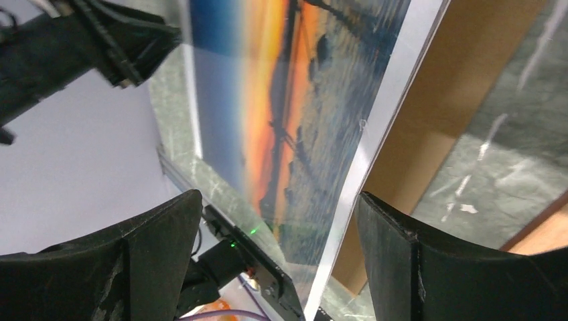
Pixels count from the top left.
What's the depth to the spot at <435, 196> (cm)? No need to be exact. Return JSON. Answer: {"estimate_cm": 19}
how far away is the spot at <278, 151> from the camera in this shot
Give it in cm. No need to be exact. Return JSON. Answer: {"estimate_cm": 30}
Which has more distance from the camera: the spot at <305, 292> or the spot at <67, 124>? Return JSON. Answer: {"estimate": "spot at <67, 124>"}
What's the camera's distance to the spot at <220, 198> (cm)? No need to be exact. Return JSON. Answer: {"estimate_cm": 48}
